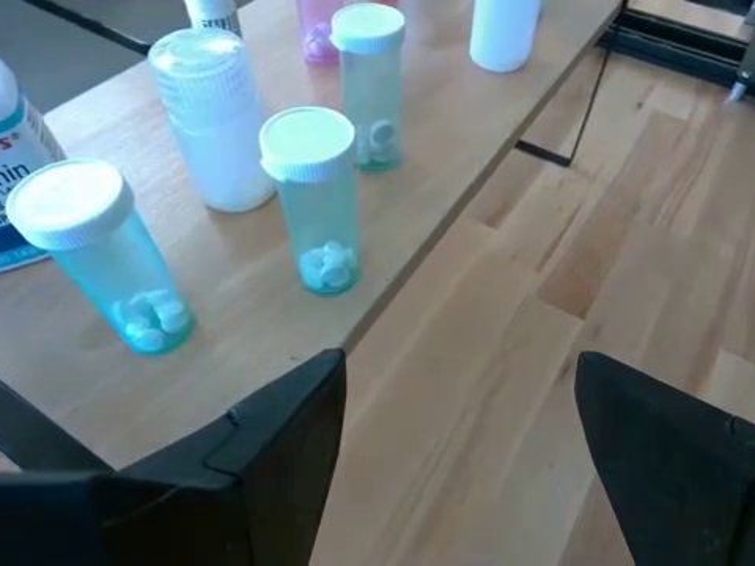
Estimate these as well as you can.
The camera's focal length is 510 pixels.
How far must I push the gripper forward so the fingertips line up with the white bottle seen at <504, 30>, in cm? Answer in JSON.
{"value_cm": 19.7}
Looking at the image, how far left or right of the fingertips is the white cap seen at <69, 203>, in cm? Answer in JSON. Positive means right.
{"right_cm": -9.4}
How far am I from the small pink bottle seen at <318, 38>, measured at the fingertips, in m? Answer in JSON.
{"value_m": 0.231}
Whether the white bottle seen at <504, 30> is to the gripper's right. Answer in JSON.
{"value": true}
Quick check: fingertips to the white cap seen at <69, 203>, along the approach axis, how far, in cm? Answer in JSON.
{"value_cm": 2.2}
